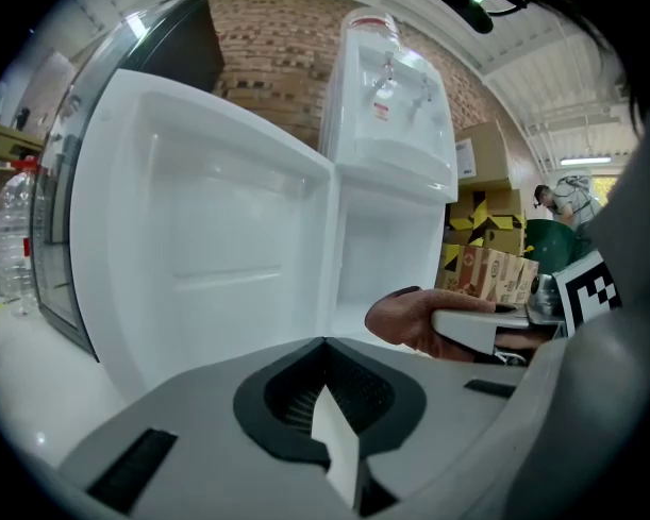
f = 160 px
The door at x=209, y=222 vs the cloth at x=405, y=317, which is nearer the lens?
The door.
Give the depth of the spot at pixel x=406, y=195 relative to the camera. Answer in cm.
30.8 cm.
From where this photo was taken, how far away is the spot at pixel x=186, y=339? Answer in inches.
5.2 in.
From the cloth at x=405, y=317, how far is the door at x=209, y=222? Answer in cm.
24.1 cm.
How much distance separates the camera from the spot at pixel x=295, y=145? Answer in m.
0.165 m.
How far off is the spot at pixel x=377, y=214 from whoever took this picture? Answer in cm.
42.7 cm.
